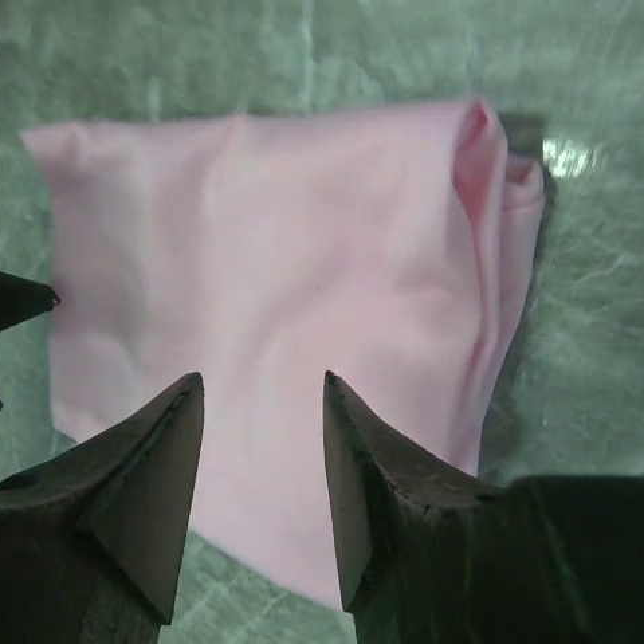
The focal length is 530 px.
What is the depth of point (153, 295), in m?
0.278
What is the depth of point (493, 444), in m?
0.189
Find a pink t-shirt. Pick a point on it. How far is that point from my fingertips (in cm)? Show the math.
Where the fingertips would meet: pixel (261, 384), depth: about 14.9 cm
Pink t-shirt: pixel (270, 255), depth: about 22.0 cm
Ahead = object depth - fingertip depth = 22.0 - 14.9 = 7.1 cm
Right of the fingertips: about 0.1 cm
Down from the fingertips: about -4.5 cm
Straight-line distance = sqrt(ahead^2 + right^2 + down^2) = sqrt(7.1^2 + 0.1^2 + (-4.5)^2) = 8.4 cm
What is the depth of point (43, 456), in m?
0.452
